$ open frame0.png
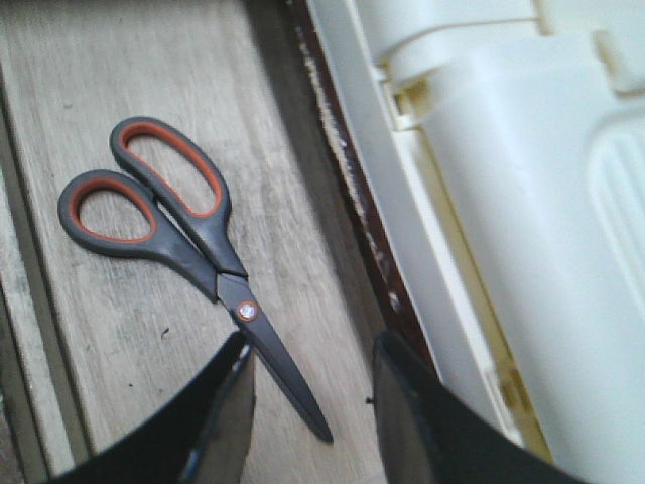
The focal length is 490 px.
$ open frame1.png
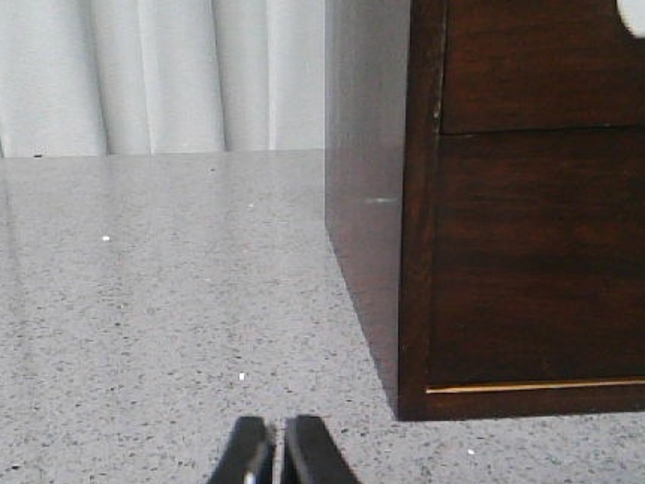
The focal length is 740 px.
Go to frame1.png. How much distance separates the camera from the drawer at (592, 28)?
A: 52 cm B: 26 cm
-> B
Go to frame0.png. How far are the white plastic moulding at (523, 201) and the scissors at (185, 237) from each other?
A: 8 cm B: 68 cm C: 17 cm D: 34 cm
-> C
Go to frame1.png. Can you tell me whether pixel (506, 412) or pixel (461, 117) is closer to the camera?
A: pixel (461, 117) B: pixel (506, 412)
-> A
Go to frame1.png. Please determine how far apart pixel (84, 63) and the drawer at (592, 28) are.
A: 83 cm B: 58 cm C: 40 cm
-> B
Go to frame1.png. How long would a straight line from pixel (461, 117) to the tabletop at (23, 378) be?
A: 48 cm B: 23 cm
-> B
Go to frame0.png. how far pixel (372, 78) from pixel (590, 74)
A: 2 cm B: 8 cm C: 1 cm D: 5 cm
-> B
